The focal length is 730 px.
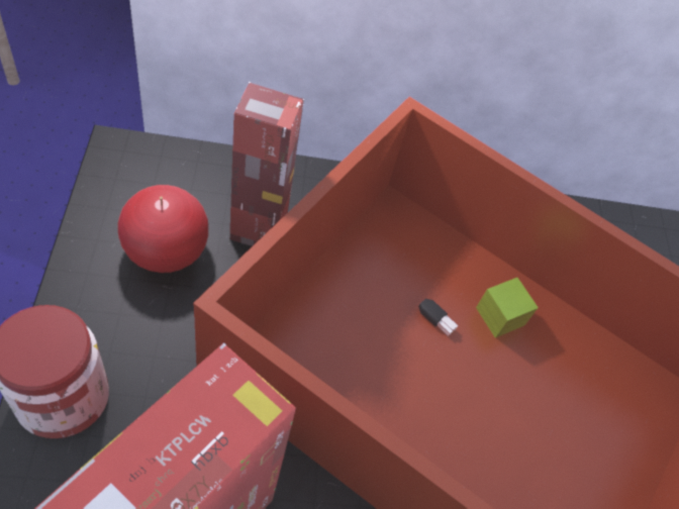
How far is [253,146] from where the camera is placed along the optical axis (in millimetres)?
602

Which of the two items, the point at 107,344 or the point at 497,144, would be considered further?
the point at 497,144

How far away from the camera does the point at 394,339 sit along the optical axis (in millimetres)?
685

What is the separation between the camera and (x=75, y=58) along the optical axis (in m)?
1.952

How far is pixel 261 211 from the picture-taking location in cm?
67.2

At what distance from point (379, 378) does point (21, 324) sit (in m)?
0.300

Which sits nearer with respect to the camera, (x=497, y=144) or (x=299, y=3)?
(x=299, y=3)

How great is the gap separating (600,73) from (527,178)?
37.3cm

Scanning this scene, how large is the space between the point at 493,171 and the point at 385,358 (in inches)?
7.97

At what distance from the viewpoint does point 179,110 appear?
41.71 inches

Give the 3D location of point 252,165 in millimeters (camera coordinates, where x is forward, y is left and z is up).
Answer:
(621, 74, 76)

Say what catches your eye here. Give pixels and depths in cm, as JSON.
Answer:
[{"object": "jar", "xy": [50, 371], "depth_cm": 52.3}, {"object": "plug", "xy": [437, 316], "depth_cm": 69.2}, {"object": "box", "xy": [263, 161], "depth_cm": 61.3}, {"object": "cube", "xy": [506, 307], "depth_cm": 67.9}]

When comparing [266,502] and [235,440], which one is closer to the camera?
[235,440]

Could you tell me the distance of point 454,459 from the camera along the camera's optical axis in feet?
2.065

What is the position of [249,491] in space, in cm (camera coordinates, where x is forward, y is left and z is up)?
(47.9, 5.9, -15.5)

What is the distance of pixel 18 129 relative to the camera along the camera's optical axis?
1.797 metres

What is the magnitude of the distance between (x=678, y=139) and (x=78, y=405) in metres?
0.889

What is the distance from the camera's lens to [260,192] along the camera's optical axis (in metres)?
0.649
